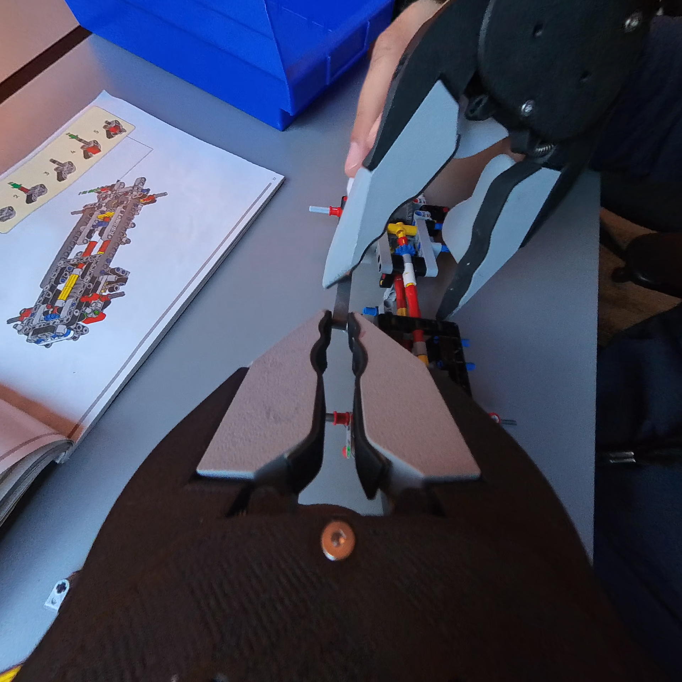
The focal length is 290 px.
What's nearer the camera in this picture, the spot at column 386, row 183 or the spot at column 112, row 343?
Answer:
spot at column 386, row 183
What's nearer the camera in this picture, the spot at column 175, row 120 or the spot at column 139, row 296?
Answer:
spot at column 139, row 296
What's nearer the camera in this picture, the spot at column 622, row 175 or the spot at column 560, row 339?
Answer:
spot at column 560, row 339
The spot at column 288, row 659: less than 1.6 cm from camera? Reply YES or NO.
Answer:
NO.
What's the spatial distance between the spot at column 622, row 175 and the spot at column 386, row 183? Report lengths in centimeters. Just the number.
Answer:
30.6
